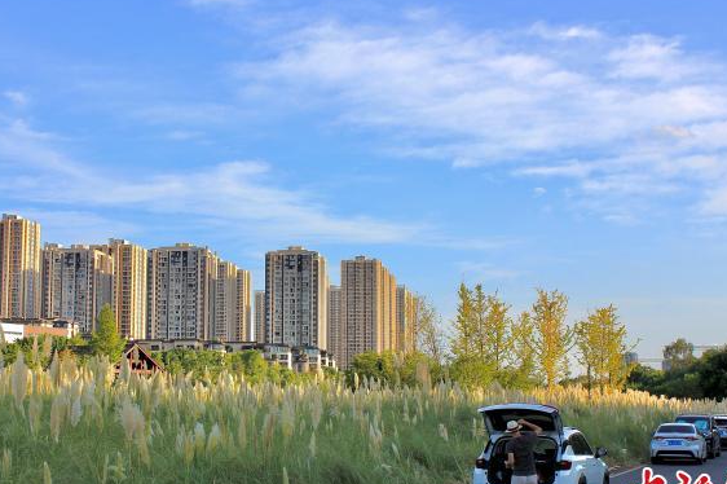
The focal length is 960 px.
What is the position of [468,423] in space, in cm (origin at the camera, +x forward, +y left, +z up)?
(2304, -253, -437)

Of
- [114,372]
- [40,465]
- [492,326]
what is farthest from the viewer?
[492,326]

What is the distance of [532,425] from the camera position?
1439cm

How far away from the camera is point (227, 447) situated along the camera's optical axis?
10.4 meters

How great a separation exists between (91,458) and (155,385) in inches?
152

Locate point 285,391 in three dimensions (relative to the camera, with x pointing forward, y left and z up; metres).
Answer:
(17.01, 1.39, -2.66)

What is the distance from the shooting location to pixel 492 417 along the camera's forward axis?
16.0m

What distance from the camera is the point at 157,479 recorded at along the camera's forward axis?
9031 millimetres

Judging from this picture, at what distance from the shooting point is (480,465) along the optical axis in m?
14.3

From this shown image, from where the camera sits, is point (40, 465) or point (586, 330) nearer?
point (40, 465)

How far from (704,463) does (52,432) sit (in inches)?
1036

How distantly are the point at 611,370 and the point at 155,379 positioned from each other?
4459 cm

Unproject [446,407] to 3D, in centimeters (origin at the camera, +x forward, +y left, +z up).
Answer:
(2419, -210, -416)

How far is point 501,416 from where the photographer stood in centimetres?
1595

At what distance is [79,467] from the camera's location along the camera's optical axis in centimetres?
881

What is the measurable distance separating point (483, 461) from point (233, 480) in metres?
5.72

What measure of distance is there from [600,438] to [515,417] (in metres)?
15.0

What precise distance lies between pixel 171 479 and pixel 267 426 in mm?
1836

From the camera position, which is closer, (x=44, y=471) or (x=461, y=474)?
(x=44, y=471)

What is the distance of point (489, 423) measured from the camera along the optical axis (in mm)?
16551

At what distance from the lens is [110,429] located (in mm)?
11472

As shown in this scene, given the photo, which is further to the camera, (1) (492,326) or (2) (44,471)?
(1) (492,326)

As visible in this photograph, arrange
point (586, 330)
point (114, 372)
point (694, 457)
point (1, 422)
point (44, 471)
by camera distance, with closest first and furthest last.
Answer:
point (44, 471)
point (1, 422)
point (114, 372)
point (694, 457)
point (586, 330)
